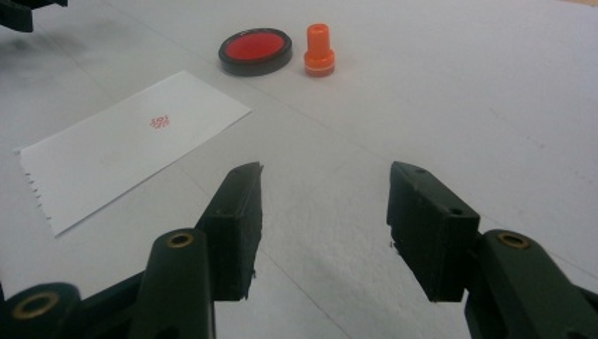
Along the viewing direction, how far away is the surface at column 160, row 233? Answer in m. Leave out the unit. 0.170
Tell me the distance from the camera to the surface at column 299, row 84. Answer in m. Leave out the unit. 0.258
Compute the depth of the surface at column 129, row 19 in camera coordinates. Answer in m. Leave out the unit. 0.396
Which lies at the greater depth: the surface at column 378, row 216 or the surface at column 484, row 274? surface at column 378, row 216
